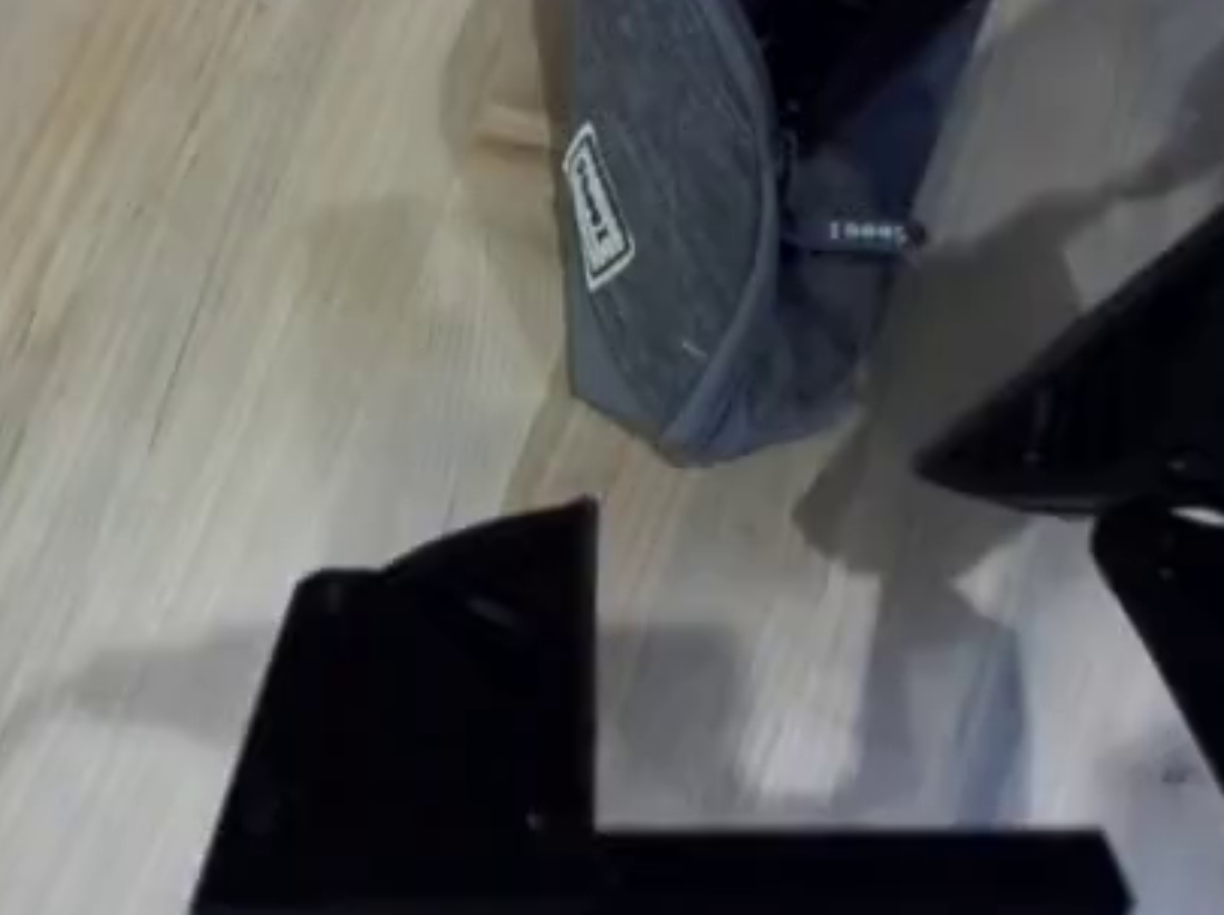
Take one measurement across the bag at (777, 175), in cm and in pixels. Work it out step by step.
Physical size ≈ 9.3 cm
Edges: (563, 165), (916, 183)
Size in pixels = sqrt((916 - 563)^2 + (183 - 165)^2) = 353 px
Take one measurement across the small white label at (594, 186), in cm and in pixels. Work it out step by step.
Physical size ≈ 3.8 cm
Edges: (583, 125), (613, 279)
Size in pixels = sqrt((613 - 583)^2 + (279 - 125)^2) = 157 px
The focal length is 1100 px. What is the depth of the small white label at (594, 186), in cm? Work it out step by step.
Distance = focal length * physical size / size in pixels = 1100 * 3.8 / 157 = 26.6 cm
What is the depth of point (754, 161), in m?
0.238
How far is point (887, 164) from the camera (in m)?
0.282
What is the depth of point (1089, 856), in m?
0.095
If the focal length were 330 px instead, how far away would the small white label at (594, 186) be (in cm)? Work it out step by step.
Distance = focal length * physical size / size in pixels = 330 * 3.8 / 157 = 8.0 cm
